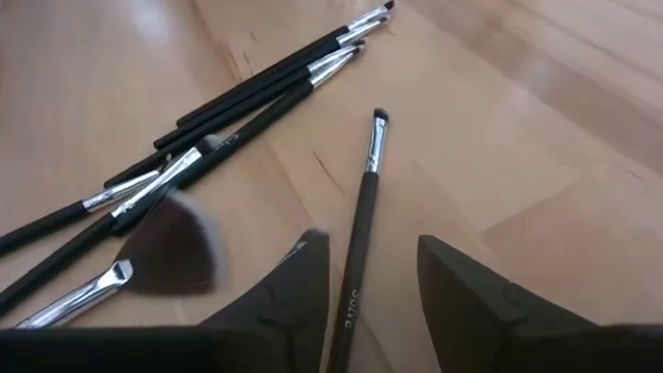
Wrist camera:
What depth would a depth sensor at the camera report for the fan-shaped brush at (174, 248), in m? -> 0.132
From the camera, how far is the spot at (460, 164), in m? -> 0.141
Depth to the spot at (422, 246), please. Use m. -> 0.101
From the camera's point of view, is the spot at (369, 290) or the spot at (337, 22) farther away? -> spot at (337, 22)
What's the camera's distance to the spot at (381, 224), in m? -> 0.129
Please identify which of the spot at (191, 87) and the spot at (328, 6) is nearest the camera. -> spot at (191, 87)
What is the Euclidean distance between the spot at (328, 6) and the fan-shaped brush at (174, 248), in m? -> 0.179
